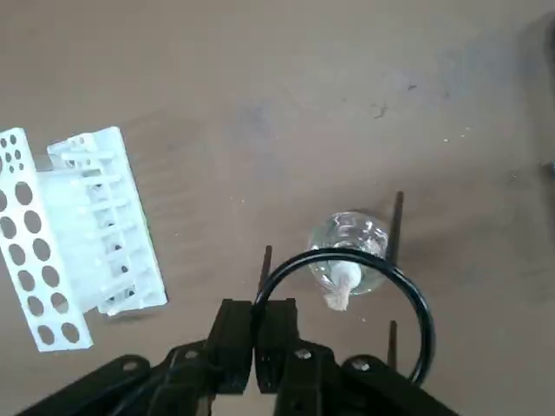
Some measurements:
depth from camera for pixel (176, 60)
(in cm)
35.6 centimetres.
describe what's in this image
A wrist-camera view of a black gripper over a brownish surface, with a white plastic rack with holes on the left and a clear round container with a white part near the gripper.
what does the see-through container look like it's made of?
Clear glass or plastic
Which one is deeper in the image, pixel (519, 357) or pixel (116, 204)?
Pixel (116, 204).
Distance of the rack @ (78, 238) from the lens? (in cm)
36.5 centimetres.
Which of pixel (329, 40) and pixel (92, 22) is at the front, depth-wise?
Pixel (329, 40).
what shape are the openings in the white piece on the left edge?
They're round holes.
